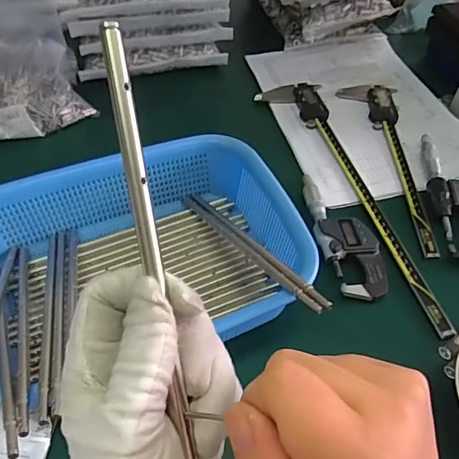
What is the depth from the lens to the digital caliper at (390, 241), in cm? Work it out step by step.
Edges: (263, 91), (454, 336)
Physical span across the line of sight ≈ 34.8 cm
Span in the image = √((454 − 263)² + (336 − 91)²) = 311 px
Focal length ≈ 470 px
Depth = focal length × physical span / span in the image = 470 × 34.8 / 311 = 52.6 cm
